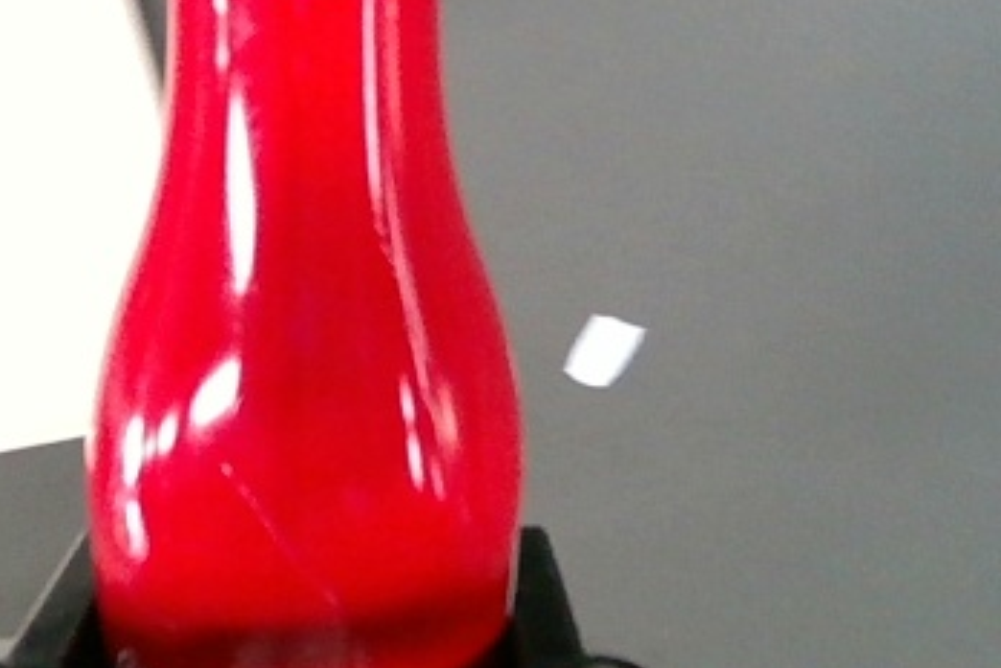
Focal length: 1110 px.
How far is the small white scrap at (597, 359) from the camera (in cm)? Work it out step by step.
Real size ≈ 3.0 cm
Endpoints: (581, 384), (623, 321)
Size in the image = √((623 − 581)² + (384 − 321)²) = 76 px
Distance = focal length × real size ÷ size in the image = 1110 × 3.0 ÷ 76 = 43.8 cm
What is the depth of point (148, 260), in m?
0.12
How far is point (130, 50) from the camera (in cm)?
43.2
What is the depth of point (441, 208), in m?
0.11
